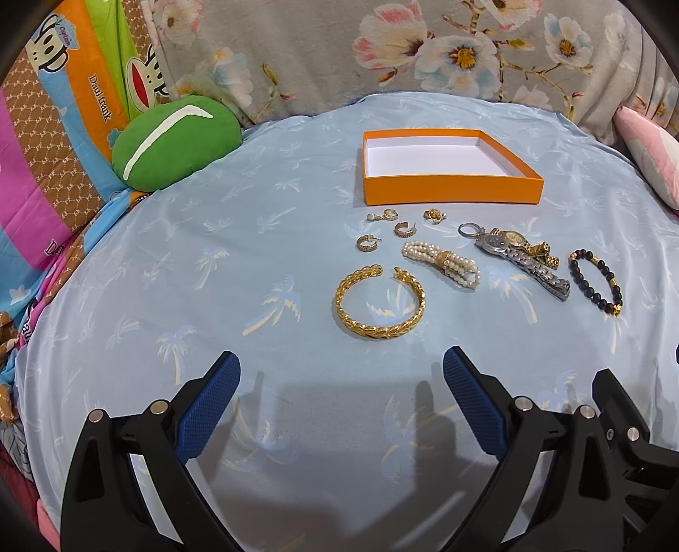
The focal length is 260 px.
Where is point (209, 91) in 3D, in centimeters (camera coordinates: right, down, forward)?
(-37.2, -52.7, 53.8)

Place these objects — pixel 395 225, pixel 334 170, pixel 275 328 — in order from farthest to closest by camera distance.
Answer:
1. pixel 334 170
2. pixel 395 225
3. pixel 275 328

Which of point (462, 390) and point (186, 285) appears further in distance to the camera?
point (186, 285)

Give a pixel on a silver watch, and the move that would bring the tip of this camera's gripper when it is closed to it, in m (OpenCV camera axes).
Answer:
[522, 259], offset (0.145, -0.048, 0.039)

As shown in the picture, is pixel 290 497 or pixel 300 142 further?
pixel 300 142

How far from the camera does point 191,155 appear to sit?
502 millimetres

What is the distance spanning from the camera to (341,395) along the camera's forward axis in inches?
5.13

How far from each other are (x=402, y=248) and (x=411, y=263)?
17mm

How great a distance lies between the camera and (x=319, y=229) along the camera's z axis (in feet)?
0.807

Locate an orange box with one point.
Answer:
[452, 191]

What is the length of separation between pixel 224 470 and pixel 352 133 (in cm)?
53.9

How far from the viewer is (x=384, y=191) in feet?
0.827

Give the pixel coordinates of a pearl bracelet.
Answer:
(441,263)

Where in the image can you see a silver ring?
[469,230]

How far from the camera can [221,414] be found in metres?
0.089

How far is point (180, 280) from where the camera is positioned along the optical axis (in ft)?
0.738

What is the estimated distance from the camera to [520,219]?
21.4 centimetres

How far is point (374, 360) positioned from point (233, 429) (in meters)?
0.091

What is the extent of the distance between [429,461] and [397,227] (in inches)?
7.31

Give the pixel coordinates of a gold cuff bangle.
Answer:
(380,304)

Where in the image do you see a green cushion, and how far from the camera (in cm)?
[176,145], 47.8 cm

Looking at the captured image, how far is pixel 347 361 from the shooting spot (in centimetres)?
14.5

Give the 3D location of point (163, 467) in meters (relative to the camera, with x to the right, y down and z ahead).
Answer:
(-0.043, 0.047, 0.040)
